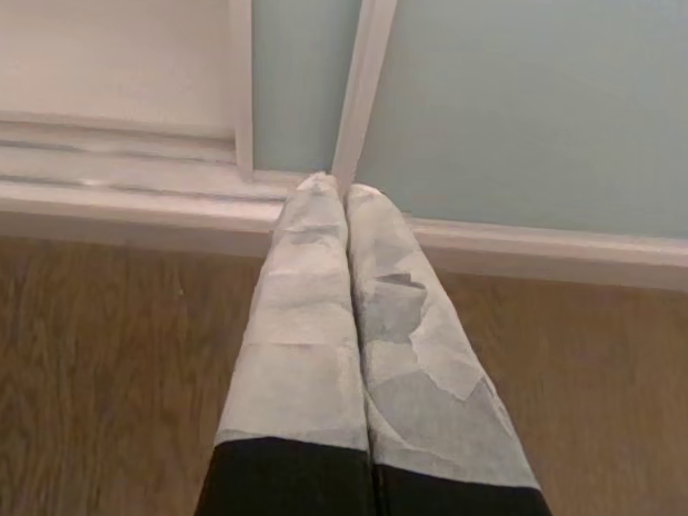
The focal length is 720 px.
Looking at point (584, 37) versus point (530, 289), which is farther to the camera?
point (530, 289)

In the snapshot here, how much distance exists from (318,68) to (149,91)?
24.0 centimetres

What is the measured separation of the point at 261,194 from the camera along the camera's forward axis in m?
0.73

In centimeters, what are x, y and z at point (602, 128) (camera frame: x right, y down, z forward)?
(21.6, -11.0, 62.4)

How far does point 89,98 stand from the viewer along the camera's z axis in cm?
73.8

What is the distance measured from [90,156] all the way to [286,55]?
10.27 inches

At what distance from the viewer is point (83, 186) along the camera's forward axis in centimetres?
71.4

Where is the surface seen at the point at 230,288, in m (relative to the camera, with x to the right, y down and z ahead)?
(-0.116, 0.031, 0.721)

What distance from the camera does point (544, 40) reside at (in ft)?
1.73

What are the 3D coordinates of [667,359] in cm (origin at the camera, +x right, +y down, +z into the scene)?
(33.0, 10.4, 77.3)

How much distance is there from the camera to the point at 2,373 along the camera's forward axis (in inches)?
26.06

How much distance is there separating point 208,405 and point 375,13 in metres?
0.39

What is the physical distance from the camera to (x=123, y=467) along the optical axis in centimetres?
64.1

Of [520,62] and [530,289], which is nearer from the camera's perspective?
[520,62]

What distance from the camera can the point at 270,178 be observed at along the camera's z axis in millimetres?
739

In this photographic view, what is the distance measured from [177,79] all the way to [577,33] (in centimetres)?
41.5

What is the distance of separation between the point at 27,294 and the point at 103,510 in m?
0.23

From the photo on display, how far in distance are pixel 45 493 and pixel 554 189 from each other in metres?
0.55

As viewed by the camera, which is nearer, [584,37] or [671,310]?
[584,37]

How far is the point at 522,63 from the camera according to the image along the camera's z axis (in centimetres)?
55.0

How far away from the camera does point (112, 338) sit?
0.69 metres
